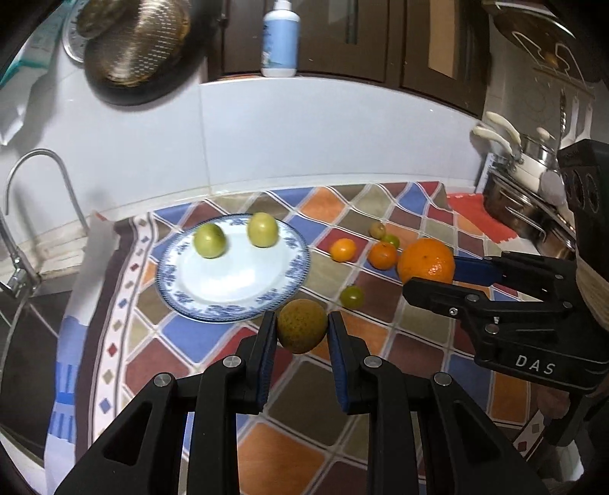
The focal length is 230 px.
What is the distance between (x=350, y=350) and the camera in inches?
3.37

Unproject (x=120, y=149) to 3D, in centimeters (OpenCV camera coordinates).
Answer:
(-31.2, -18.8, 27.8)

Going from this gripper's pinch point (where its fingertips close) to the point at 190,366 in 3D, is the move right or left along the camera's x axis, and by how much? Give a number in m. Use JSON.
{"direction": "left", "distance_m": 0.113}

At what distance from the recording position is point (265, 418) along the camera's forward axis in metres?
0.170

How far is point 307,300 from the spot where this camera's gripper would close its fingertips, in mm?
19

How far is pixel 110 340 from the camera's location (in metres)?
0.206

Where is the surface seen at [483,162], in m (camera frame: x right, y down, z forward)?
(0.552, -0.294, 0.505)

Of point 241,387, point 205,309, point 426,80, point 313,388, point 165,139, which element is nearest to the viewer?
point 241,387

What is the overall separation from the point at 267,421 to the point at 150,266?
27.7 centimetres

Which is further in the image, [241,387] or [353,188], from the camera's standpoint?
[353,188]

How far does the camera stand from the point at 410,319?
0.257 meters

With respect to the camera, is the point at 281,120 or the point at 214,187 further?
the point at 214,187

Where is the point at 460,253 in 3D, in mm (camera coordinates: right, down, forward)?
(292, -9, 358)

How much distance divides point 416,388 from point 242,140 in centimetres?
40.0

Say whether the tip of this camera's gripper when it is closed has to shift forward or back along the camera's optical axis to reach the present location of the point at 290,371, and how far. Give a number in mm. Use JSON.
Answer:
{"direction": "forward", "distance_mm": 77}

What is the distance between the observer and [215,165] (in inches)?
14.33

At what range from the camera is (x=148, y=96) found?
0.762 feet

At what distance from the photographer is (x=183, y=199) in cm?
38.1

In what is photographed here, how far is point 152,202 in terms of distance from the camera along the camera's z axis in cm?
36.4

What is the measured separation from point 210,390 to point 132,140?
0.414 m

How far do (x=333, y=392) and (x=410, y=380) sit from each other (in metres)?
0.148

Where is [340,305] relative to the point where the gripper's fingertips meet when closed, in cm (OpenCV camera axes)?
(4.7, 2.1, 14.2)

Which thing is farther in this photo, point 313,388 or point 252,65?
point 252,65

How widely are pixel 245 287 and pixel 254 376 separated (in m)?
0.219

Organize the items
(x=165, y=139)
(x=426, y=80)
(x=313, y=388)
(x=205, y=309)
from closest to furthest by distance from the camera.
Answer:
(x=313, y=388) → (x=205, y=309) → (x=165, y=139) → (x=426, y=80)

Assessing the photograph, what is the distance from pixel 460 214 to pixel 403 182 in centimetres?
17.7

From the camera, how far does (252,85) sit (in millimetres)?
290
